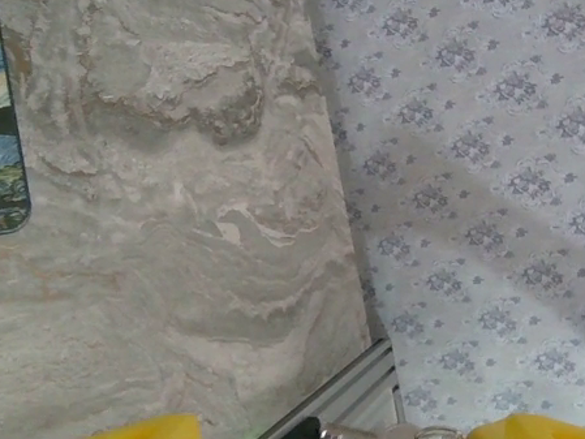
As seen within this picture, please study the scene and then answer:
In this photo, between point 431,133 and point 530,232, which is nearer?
point 530,232

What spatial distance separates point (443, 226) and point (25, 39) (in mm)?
507

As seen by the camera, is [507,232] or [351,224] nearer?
[507,232]

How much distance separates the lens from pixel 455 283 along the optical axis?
0.677 m

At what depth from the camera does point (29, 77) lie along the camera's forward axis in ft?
1.208

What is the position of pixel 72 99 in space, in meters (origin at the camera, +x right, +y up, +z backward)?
(-0.158, 0.086, -0.391)

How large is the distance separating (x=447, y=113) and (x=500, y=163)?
0.095 metres

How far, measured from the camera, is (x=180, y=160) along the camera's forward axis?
0.466 meters

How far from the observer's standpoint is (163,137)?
1.491ft

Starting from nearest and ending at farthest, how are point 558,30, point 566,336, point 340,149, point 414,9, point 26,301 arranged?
point 26,301 < point 558,30 < point 566,336 < point 414,9 < point 340,149

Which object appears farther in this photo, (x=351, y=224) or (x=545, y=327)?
(x=351, y=224)

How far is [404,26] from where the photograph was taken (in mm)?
670

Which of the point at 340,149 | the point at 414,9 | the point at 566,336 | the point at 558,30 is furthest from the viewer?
the point at 340,149

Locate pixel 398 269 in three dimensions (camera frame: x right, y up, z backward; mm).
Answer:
(152, -71, -723)

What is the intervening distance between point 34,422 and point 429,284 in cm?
51.1

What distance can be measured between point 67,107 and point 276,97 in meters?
0.260

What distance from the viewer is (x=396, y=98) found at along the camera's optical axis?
2.261 feet

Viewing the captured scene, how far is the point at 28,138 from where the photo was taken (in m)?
0.362

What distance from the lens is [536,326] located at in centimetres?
62.2

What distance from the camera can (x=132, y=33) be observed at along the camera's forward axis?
17.47 inches

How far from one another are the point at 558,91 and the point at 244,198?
1.255 feet

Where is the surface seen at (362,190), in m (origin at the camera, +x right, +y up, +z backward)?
(0.103, 0.041, -0.737)

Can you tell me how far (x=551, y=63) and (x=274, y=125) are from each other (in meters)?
0.329
